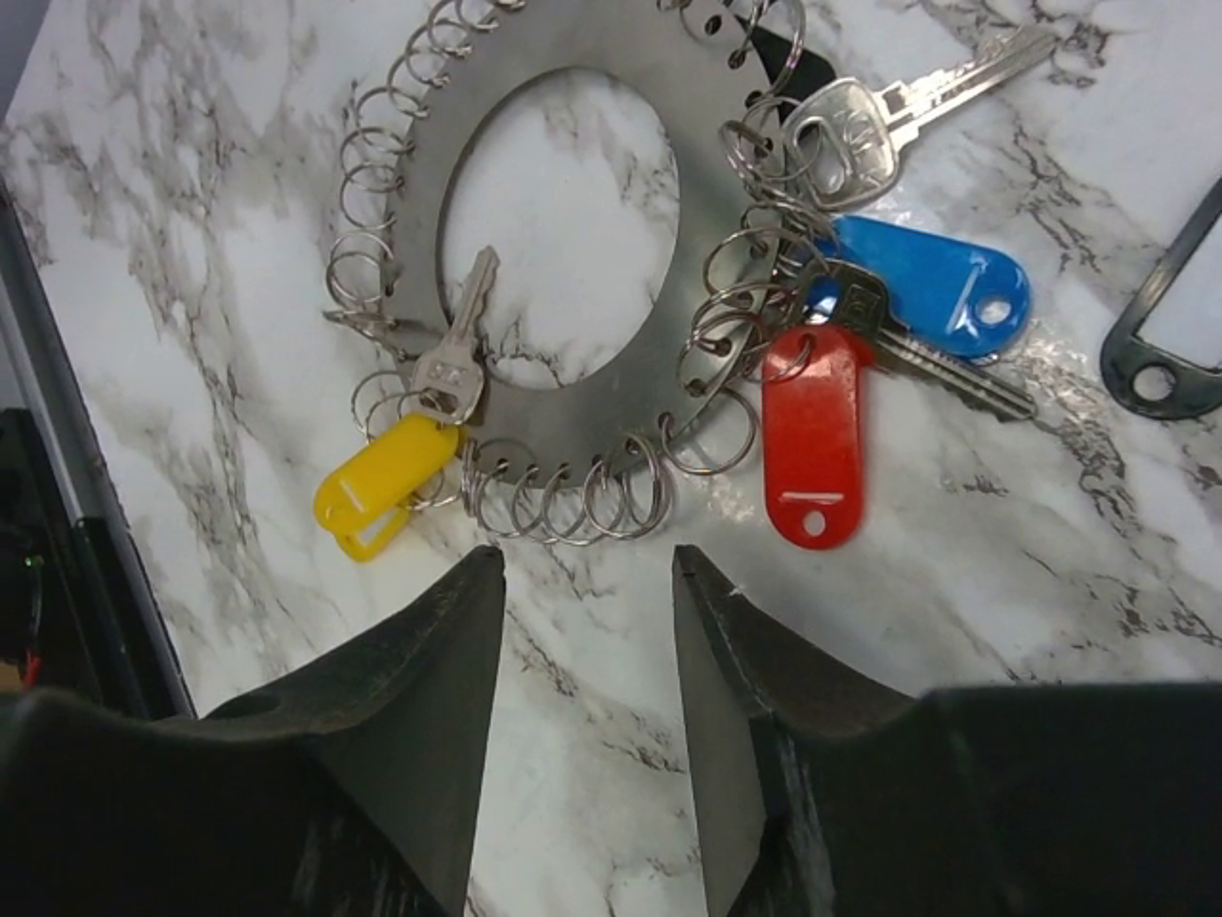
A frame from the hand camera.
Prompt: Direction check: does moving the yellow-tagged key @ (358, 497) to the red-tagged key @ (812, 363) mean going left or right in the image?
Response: right

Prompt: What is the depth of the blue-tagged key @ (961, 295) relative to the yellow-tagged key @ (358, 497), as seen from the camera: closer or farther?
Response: closer

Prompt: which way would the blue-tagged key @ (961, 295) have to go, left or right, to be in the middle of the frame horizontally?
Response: left

